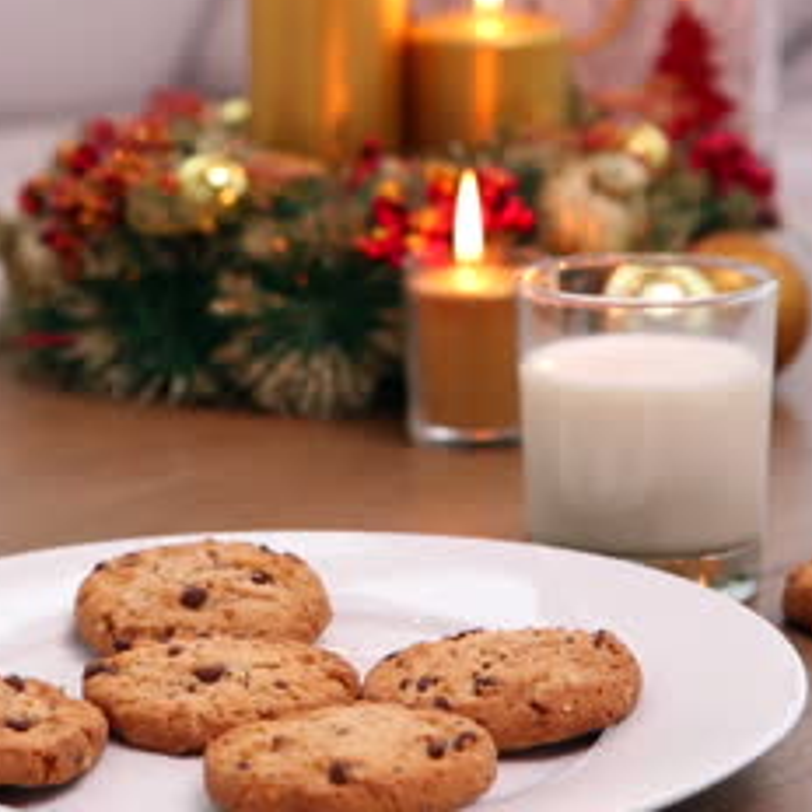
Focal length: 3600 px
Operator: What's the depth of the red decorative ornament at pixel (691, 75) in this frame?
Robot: 1.44 m.
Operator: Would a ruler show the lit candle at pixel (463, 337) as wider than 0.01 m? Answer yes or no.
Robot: Yes.
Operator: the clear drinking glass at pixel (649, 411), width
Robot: 0.08 m.
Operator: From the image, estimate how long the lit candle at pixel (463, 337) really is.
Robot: 0.09 m.
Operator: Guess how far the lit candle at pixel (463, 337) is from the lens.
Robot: 1.23 m.
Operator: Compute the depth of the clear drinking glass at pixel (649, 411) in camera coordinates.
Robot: 1.07 m.
